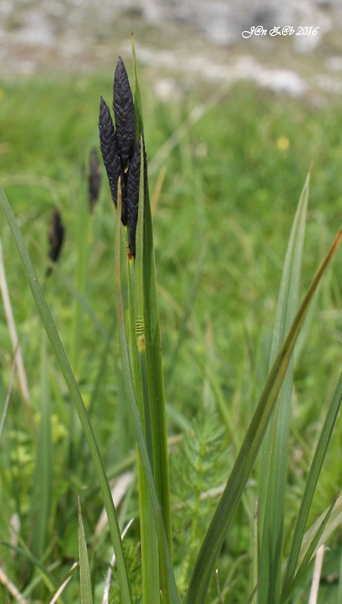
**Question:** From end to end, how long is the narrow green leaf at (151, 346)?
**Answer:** 8.6 cm

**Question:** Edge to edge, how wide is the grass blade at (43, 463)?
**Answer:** 0.4 cm

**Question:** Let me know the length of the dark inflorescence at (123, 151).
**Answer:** 2.8 cm

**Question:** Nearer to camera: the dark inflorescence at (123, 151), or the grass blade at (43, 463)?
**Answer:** the dark inflorescence

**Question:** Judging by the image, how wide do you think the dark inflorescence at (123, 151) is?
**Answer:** 0.6 cm

